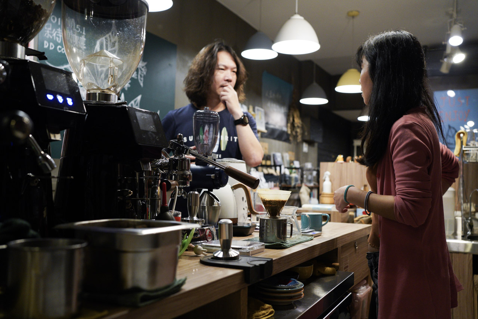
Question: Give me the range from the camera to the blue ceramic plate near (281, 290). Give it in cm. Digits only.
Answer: 165

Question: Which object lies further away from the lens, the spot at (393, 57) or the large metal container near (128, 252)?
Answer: spot at (393, 57)

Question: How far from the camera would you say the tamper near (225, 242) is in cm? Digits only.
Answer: 145

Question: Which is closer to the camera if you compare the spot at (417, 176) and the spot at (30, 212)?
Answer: spot at (30, 212)

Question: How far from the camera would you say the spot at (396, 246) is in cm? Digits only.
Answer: 178

